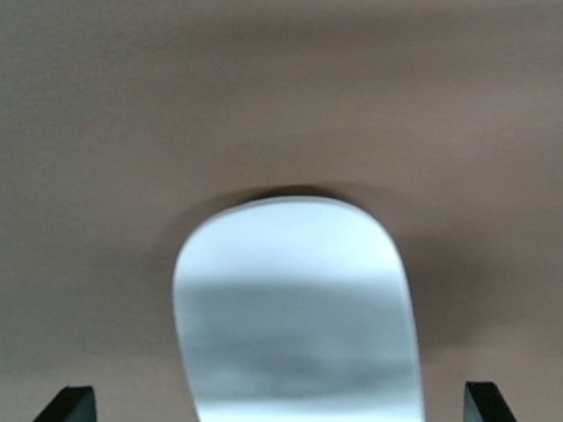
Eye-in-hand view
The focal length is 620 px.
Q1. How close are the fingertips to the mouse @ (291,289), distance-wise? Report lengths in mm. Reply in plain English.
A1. roughly 34 mm

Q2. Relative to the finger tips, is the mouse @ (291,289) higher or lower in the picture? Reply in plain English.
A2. In the picture, the mouse @ (291,289) appears higher than the finger tips.

